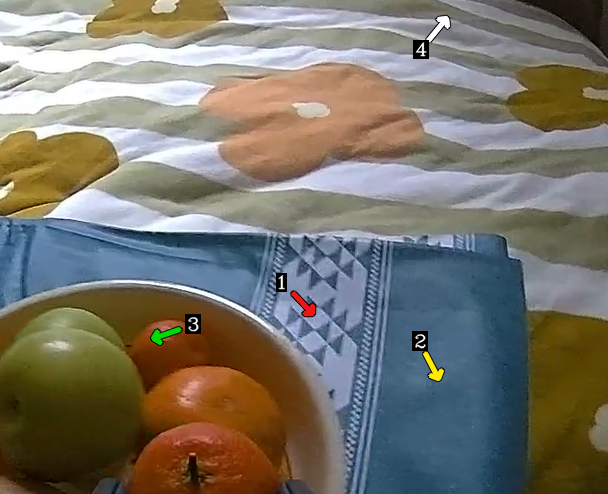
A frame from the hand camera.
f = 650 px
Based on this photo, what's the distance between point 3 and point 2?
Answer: About 13.3 centimeters
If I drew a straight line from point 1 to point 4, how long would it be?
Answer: About 90.1 centimeters
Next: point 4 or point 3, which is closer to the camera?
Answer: Point 3
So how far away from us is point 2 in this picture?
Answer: About 30.4 centimeters
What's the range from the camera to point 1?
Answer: About 34.3 centimeters
